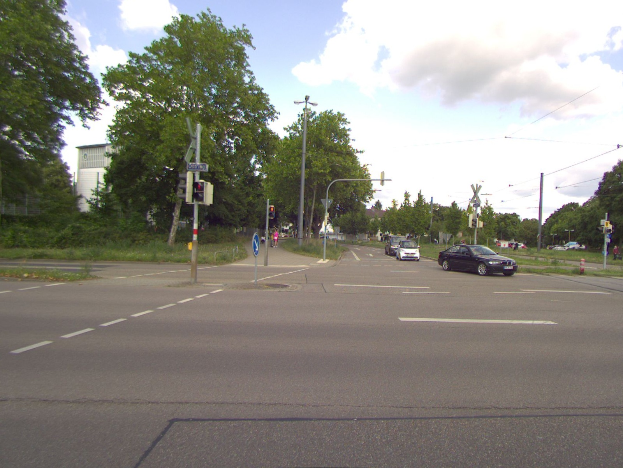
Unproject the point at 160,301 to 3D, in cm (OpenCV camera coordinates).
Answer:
(-302, 130, 781)

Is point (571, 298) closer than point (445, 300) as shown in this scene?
No

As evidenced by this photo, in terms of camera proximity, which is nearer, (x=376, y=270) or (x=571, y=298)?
(x=571, y=298)

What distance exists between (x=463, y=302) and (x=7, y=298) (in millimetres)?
9446

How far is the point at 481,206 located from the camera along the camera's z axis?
47.1 m

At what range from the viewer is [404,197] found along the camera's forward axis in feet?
149

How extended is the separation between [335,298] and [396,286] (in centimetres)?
317

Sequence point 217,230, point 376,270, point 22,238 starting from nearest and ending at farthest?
point 376,270 → point 22,238 → point 217,230

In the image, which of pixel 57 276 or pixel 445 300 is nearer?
pixel 445 300

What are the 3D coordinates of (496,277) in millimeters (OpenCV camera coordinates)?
(7299, 1648, 14818)

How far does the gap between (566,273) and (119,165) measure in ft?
102

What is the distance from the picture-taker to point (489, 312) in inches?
299

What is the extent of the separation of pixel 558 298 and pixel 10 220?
108ft

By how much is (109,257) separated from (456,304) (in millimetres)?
16566

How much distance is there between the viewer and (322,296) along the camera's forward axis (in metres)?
8.96

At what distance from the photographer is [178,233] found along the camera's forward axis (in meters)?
29.9

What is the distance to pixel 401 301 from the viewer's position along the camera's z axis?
851 centimetres

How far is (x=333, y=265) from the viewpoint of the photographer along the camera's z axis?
19.9 metres

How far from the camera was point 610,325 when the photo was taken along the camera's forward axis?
6.63 m

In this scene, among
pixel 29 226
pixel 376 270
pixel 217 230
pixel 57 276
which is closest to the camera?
pixel 57 276

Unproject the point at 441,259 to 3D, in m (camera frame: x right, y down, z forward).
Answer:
(7.04, 1.31, 20.43)

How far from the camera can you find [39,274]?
34.5 feet

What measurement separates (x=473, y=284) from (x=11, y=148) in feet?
104
